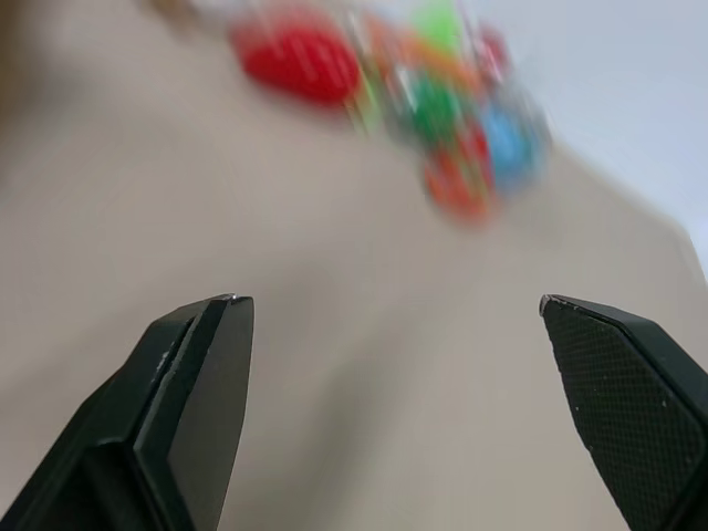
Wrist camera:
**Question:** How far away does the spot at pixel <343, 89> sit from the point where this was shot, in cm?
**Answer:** Around 33.4 centimetres

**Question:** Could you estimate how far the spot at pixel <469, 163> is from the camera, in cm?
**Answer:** Around 32.5 centimetres

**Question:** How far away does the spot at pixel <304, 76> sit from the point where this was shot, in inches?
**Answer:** Around 12.7 inches

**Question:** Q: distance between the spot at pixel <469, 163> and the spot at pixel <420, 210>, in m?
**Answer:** Around 0.051 metres

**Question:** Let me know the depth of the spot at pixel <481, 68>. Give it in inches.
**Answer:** Around 19.2 inches

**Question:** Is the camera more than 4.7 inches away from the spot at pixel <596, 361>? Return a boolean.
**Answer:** False

